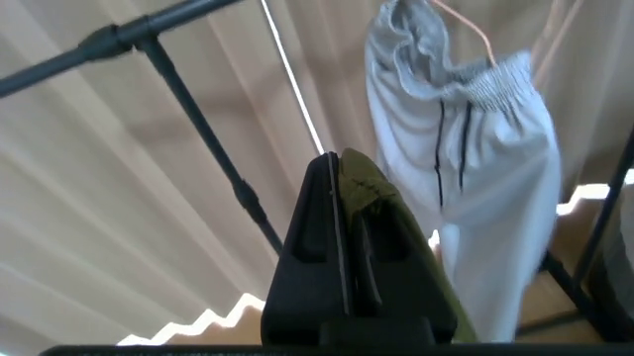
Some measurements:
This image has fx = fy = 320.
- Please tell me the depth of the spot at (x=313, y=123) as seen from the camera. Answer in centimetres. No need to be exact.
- I'd estimate 68 cm.
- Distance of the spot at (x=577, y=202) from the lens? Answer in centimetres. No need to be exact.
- About 100 cm.
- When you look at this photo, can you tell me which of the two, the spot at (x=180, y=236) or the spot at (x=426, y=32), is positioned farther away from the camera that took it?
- The spot at (x=180, y=236) is deeper.
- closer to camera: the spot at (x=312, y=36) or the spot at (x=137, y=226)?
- The spot at (x=312, y=36) is nearer the lens.
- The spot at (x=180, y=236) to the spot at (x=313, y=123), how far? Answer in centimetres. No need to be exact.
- The distance is about 49 cm.
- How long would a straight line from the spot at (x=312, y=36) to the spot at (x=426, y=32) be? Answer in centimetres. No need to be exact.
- approx 29 cm
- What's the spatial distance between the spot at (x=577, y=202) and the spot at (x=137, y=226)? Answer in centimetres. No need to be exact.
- I get 130 cm.
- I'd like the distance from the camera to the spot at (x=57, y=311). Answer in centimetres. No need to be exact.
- The spot at (x=57, y=311) sits about 101 cm away.
